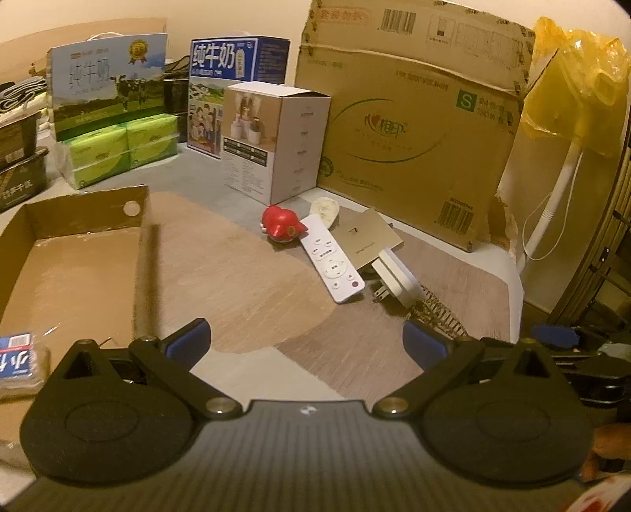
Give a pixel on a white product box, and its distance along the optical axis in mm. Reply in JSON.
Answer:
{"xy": [276, 141], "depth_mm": 410}

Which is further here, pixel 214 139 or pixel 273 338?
pixel 214 139

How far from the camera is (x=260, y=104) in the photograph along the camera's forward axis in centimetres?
39.5

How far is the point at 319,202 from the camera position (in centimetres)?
42.9

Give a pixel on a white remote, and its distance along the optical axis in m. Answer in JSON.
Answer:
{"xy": [332, 257], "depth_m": 0.357}

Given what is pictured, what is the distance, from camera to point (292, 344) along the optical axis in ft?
0.883

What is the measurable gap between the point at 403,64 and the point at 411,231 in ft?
0.910

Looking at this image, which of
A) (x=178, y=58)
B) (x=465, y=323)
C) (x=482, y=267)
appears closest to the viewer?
(x=465, y=323)

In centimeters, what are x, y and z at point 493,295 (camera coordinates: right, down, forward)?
(27.2, 6.7, 36.6)

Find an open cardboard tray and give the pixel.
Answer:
[144, 240]

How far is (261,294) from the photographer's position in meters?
0.315

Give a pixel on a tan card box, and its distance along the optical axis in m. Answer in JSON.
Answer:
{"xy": [365, 238], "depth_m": 0.371}

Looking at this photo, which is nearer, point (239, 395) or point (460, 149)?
point (239, 395)

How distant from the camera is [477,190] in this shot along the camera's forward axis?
0.399 meters

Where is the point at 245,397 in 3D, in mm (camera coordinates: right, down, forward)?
(-51, 122, 216)

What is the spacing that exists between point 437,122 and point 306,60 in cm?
26.1

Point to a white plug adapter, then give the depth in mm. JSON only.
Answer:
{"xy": [399, 281], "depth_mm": 294}

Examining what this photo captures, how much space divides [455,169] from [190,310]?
1.362 ft

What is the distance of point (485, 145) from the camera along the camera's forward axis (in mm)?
360

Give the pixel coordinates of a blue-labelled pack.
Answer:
(17,360)

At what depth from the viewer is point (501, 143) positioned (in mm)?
344

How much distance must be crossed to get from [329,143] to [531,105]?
2.082ft

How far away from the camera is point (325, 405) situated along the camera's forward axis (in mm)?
61
